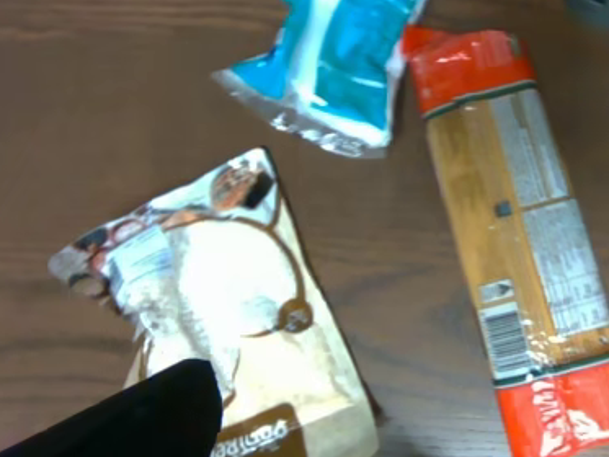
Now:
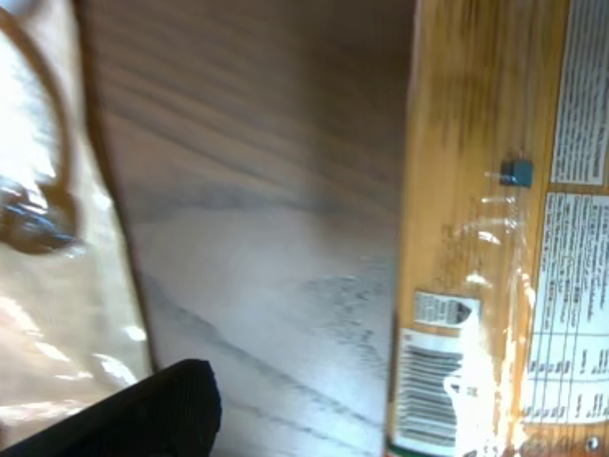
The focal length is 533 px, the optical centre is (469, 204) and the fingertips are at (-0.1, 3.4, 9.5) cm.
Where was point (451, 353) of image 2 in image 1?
[505, 313]
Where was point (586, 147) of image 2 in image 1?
[532, 185]
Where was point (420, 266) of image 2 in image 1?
[475, 274]
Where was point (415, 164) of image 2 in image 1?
[455, 224]
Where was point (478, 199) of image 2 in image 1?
[489, 228]
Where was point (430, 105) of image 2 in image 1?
[452, 194]
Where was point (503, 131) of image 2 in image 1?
[488, 192]
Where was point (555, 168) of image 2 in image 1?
[520, 200]
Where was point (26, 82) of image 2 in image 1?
[278, 252]
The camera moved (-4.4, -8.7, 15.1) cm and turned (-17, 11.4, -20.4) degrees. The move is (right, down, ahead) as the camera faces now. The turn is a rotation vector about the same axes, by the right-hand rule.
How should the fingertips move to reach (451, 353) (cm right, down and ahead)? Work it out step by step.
Match in image 1: (505, 313)
Lens distortion: small
Without the rotation = (505, 313) rotated by (17, -11.4, 20.4) degrees = (388, 143)
Shift in y = 143 − 353 = -210 px
Pixels from centre = 143 − 204 = -61 px
Depth = (focal length × move down − pixels from centre × move ahead) / shift = (533 × (-8.7) − (-61) × 15.1) / (-210) = (-4637.1 − (-921.1)) / (-210) = -3716 / (-210) = 17.7 cm
Right of the camera = (x − centre x) × depth / focal length = (451 − 469) × 17.7 / 533 = -0.6 cm
Down from the camera = (y − centre y) × depth / focal length = (353 − 204) × 17.7 / 533 = 4.9 cm
Offset = (right, down, depth) − fingertips = (-0.6, 4.9, 17.7) − (-0.1, 3.4, 9.5) = (-0.5, 1.5, 8.2) cm
Between the fingers? no
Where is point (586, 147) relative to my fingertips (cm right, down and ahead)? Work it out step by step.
Match in image 1: (532, 185)
Lens distortion: small
Without the rotation = (532, 185) rotated by (17, -11.4, 20.4) degrees = (459, 29)
Shift in x = 459 − 586 = -127 px
Pixels from centre = 459 − 469 = -10 px
Depth = (focal length × move right − pixels from centre × move ahead) / shift = (533 × (-4.4) − (-10) × 15.1) / (-127) = (-2345.2 − (-151)) / (-127) = -2194.2 / (-127) = 17.3 cm
Right of the camera = (x − centre x) × depth / focal length = (586 − 469) × 17.3 / 533 = 3.8 cm
Down from the camera = (y − centre y) × depth / focal length = (147 − 204) × 17.3 / 533 = -1.9 cm
Offset = (right, down, depth) − fingertips = (3.8, -1.9, 17.3) − (-0.1, 3.4, 9.5) = (3.9, -5.3, 7.8) cm
Between the fingers? no
